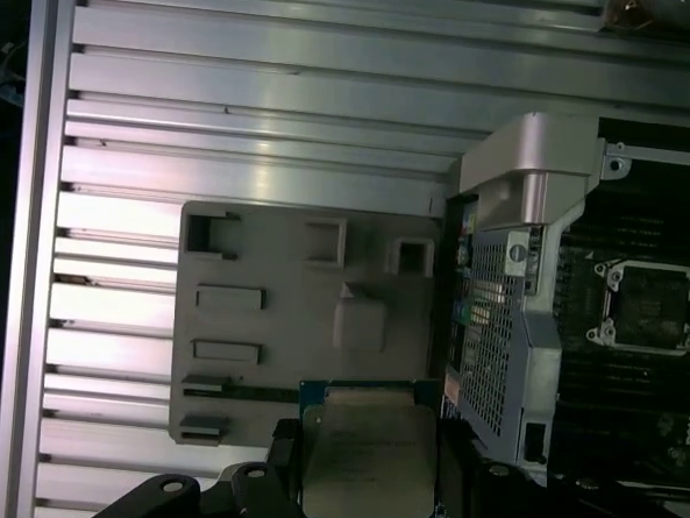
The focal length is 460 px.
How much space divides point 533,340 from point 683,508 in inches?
8.60

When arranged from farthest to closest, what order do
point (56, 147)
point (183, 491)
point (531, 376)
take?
point (56, 147) → point (531, 376) → point (183, 491)

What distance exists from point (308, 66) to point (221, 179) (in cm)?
12.3

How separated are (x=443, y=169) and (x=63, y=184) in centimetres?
33.1

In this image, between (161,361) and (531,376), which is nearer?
(531,376)

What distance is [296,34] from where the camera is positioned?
395 mm

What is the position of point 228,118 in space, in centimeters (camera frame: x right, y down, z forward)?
(-10.0, -12.1, 39.5)

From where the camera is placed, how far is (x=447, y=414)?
38.3 centimetres

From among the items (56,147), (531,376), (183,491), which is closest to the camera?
(183,491)

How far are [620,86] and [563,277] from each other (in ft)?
0.589

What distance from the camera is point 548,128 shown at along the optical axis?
231 mm

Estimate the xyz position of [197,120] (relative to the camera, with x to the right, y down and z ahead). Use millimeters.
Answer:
(-127, -119, 394)

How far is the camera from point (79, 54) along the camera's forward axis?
0.390m

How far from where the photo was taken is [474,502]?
111 mm

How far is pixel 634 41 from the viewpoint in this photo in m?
0.405

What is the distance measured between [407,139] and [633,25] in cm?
21.9

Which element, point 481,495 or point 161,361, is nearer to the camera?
point 481,495

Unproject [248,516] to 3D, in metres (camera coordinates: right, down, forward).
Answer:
(-0.020, 0.053, 0.093)

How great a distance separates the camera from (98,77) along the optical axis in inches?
15.40

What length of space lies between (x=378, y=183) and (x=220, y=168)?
13.6 centimetres

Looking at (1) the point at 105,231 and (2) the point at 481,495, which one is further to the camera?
(1) the point at 105,231

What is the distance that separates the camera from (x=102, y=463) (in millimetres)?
400

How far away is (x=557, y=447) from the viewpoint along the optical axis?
1.261 ft
